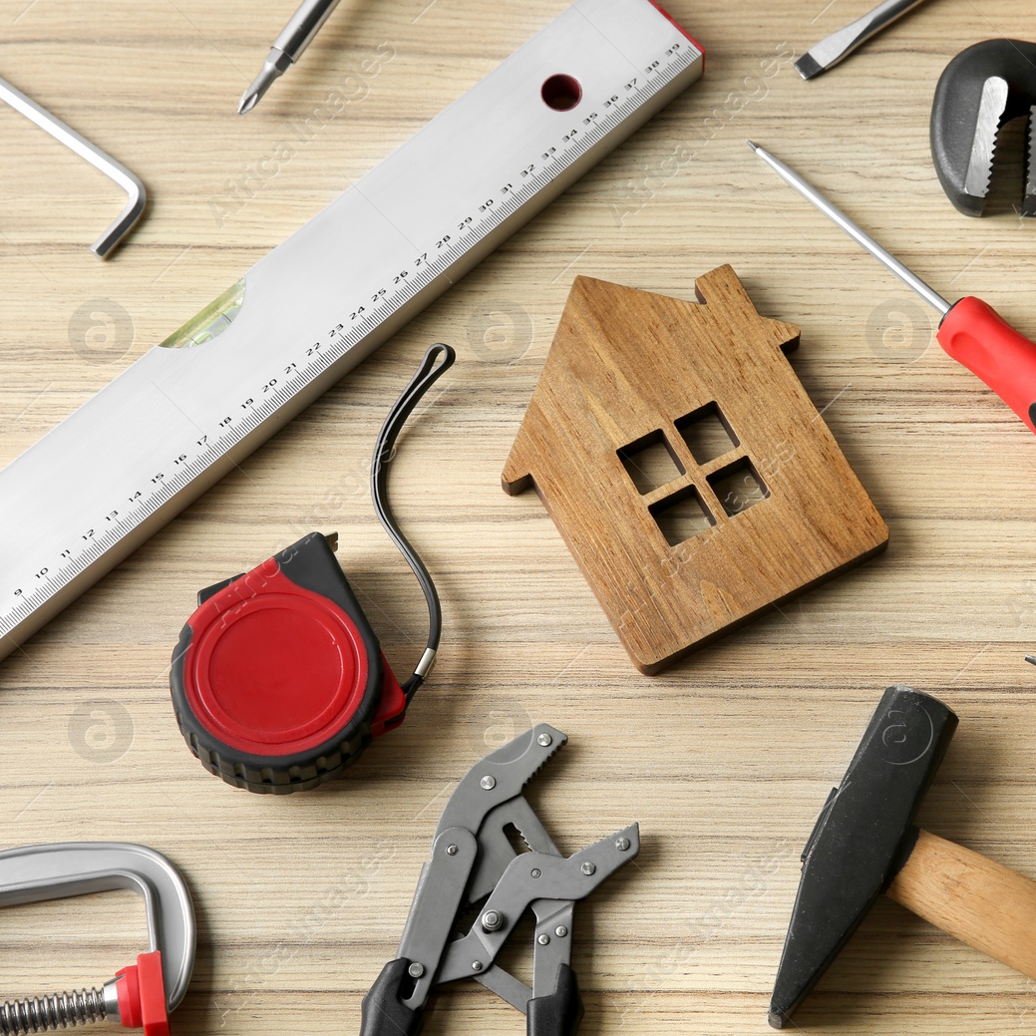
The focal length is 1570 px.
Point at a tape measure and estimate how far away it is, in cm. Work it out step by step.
Position in the image: (297, 653)
Endpoints: (229, 784), (453, 353)
Size in pixels = √((453 - 229)² + (784 - 353)²) = 486 px
Actual size ≈ 16.6 cm
Distance = focal length · actual size / size in pixels = 1570 · 16.6 / 486 = 53.6 cm
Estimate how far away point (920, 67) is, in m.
0.620
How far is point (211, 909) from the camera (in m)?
0.542
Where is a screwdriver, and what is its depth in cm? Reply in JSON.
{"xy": [1032, 383], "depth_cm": 55.8}
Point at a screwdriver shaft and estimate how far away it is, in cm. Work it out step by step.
Position in the image: (851, 228)
Endpoints: (745, 141), (947, 311)
Size in pixels = √((947 - 745)² + (311 - 141)²) = 264 px
Actual size ≈ 10.1 cm
Distance = focal length · actual size / size in pixels = 1570 · 10.1 / 264 = 60.1 cm
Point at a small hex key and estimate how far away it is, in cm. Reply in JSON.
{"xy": [74, 147], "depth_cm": 61.0}
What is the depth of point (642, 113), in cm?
61.1
